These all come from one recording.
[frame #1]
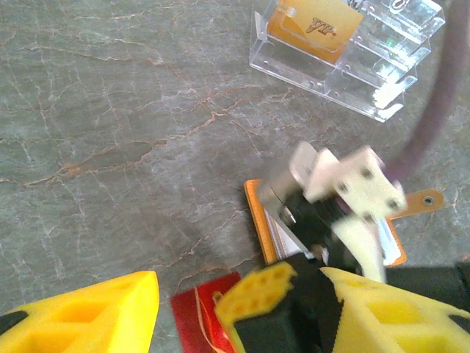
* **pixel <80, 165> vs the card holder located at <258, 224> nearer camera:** Pixel <80, 165>
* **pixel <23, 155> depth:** 18 centimeters
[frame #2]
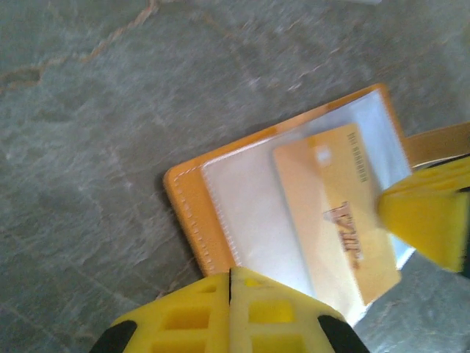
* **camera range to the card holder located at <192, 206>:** 10 centimeters
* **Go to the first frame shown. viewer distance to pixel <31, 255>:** 16 centimeters
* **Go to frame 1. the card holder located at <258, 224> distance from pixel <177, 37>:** 19 centimeters
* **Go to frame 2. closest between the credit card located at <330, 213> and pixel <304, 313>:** Pixel <304, 313>
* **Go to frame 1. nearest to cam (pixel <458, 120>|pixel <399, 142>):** Pixel <399, 142>
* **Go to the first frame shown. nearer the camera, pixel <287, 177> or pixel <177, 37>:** Pixel <287, 177>
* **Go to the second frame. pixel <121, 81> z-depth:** 10 centimeters
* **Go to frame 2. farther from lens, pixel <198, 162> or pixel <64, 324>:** Pixel <198, 162>
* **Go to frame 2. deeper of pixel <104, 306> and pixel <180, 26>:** Pixel <180, 26>
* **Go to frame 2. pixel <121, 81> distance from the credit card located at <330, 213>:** 10 centimeters
